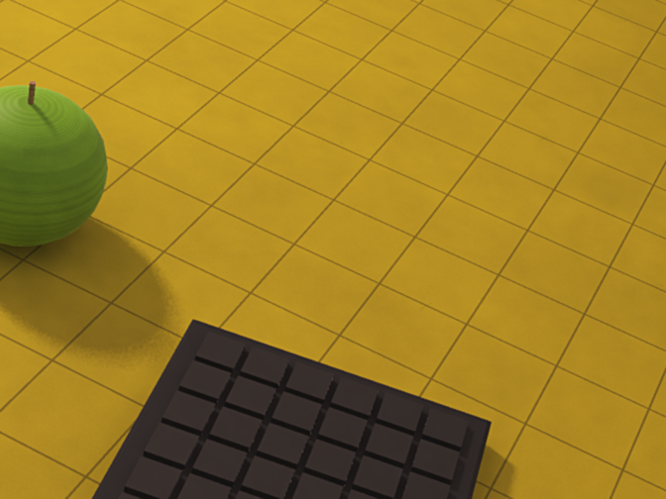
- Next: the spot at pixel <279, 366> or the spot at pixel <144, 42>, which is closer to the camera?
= spot at pixel <279, 366>
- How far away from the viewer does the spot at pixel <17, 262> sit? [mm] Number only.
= 623
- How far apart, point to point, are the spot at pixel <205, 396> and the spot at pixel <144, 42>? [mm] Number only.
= 285
